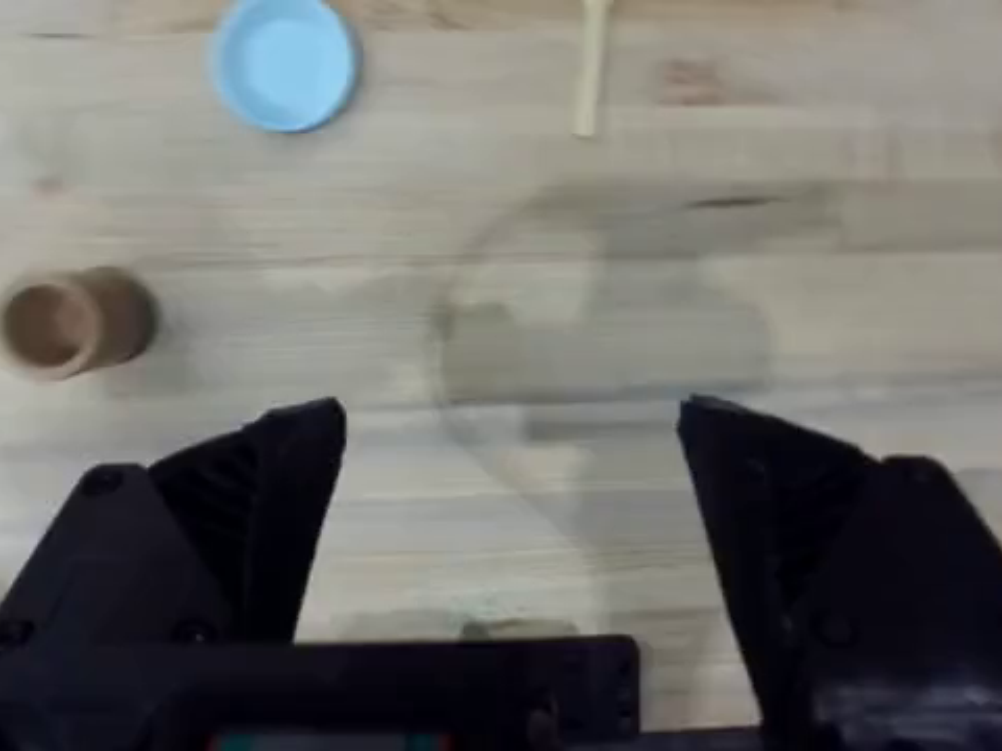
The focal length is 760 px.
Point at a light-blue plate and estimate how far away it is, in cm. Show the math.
Pixel: (284, 49)
Edge pixels: (211, 65), (358, 65)
Span in the image = 358 - 211 = 147 px
True span ≈ 8.3 cm
Distance = focal length · true span / span in the image = 760 · 8.3 / 147 = 42.9 cm
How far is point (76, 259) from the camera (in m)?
0.456
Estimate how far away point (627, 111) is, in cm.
45.6
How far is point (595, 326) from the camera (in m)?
0.472
